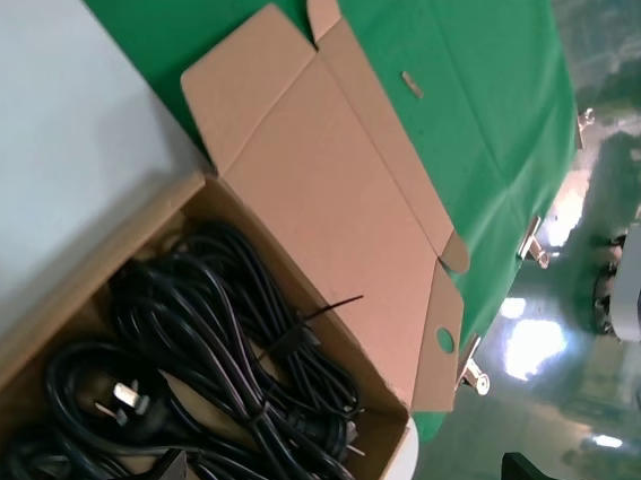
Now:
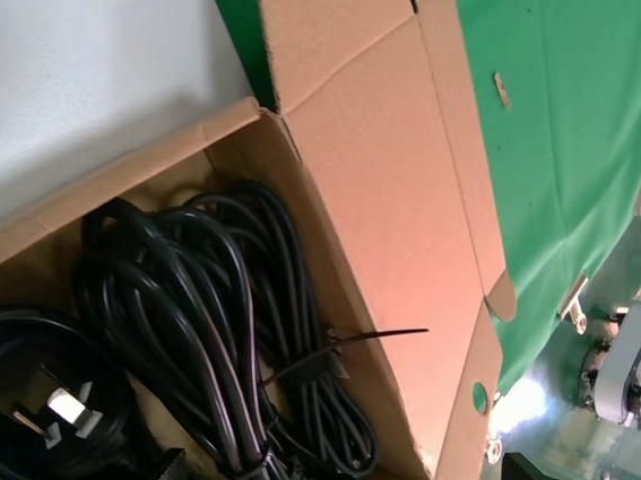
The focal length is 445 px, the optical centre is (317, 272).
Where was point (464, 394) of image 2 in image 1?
[428, 339]
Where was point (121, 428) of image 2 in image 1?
[163, 404]
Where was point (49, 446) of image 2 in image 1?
[120, 424]
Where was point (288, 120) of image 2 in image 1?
[227, 178]
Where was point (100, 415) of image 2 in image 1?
[147, 397]
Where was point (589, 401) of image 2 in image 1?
[608, 327]
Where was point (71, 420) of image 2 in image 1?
[131, 404]
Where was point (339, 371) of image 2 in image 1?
[312, 339]
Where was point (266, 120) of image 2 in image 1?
[210, 183]
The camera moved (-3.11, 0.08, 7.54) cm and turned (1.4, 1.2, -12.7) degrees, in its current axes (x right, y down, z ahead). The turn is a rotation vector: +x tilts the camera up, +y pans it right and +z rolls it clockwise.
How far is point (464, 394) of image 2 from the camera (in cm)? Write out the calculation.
Same point in image 1: (428, 339)
Lens distortion: small
Corrected for the turn = (428, 339) rotated by (-1.4, -1.2, 12.7) degrees = (400, 372)
Shift in x = 400 − 464 = -64 px
Pixels from centre = 400 − 317 = 83 px
Depth = (focal length × move right − pixels from centre × move ahead) / shift = (445 × (-3.11) − 83 × 7.54) / (-64) = (-1383.95 − 625.82) / (-64) = -2009.77 / (-64) = 31.4 cm
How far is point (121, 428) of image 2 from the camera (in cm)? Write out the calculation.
Same point in image 1: (163, 404)
Lens distortion: small
Corrected for the turn = (163, 404) rotated by (-1.4, -1.2, 12.7) degrees = (125, 378)
Shift in y = 378 − 428 = -50 px
Pixels from centre = 378 − 272 = 106 px
Depth = (focal length × move down − pixels from centre × move ahead) / shift = (445 × 0.08 − 106 × 7.54) / (-50) = (35.6 − 799.24) / (-50) = -763.64 / (-50) = 15.3 cm
